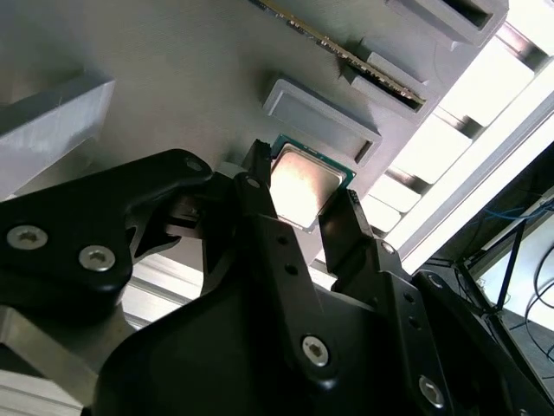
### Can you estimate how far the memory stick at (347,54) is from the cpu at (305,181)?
About 5.3 centimeters

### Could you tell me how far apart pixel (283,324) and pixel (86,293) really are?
About 3.6 centimeters

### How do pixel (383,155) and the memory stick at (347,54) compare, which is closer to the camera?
The memory stick at (347,54)

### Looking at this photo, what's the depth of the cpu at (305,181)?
About 14.7 centimeters

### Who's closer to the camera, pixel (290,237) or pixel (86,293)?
Pixel (86,293)

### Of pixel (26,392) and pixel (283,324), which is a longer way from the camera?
Pixel (26,392)

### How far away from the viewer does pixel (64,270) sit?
About 6.1 centimeters

